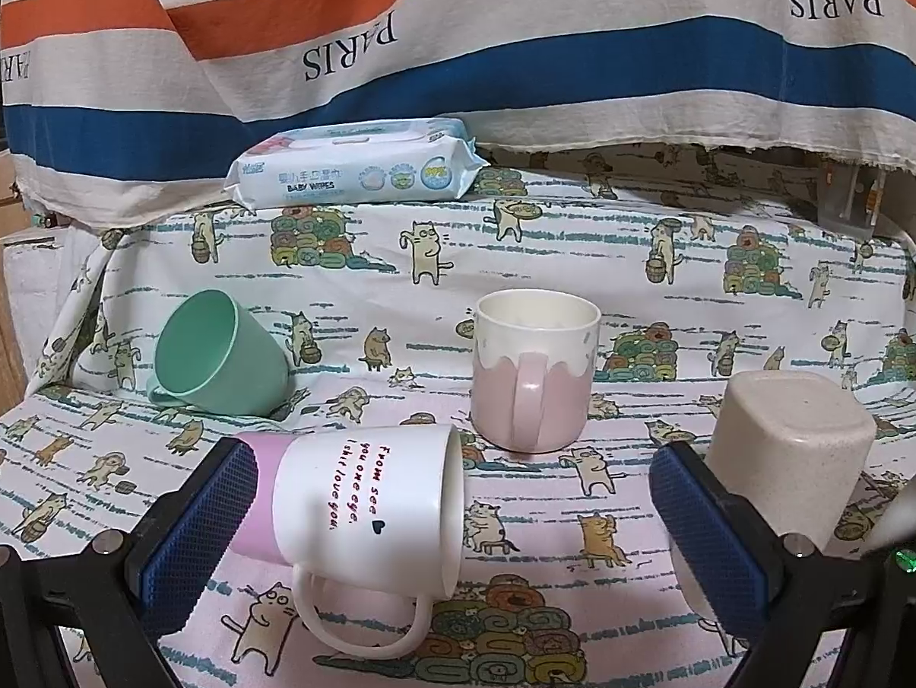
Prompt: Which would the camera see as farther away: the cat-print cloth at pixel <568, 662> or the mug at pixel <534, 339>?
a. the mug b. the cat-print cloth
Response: a

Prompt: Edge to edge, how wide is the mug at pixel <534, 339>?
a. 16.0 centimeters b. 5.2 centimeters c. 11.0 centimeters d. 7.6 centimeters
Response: d

